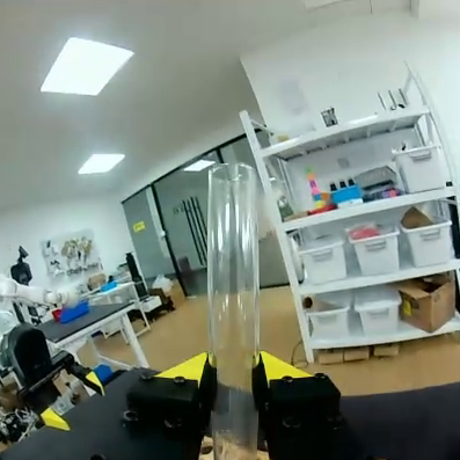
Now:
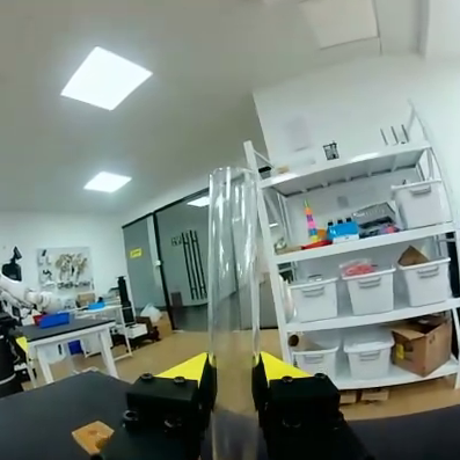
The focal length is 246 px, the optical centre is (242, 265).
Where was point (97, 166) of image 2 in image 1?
[88, 150]
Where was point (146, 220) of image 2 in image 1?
[145, 192]
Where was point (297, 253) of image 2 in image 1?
[303, 219]
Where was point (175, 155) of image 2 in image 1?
[167, 126]
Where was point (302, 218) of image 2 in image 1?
[305, 182]
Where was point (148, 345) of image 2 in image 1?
[165, 316]
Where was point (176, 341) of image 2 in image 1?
[191, 307]
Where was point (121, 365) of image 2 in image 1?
[142, 339]
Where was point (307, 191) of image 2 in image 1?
[307, 154]
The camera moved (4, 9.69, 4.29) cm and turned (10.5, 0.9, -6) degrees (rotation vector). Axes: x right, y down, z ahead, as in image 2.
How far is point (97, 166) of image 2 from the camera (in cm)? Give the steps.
Same point in image 1: (88, 150)
Lens distortion: too large to triangulate
Estimated depth ≈ 285.6 cm
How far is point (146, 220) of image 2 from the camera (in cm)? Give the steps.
Same point in image 1: (145, 192)
Lens distortion: too large to triangulate
Estimated depth ≈ 438.9 cm
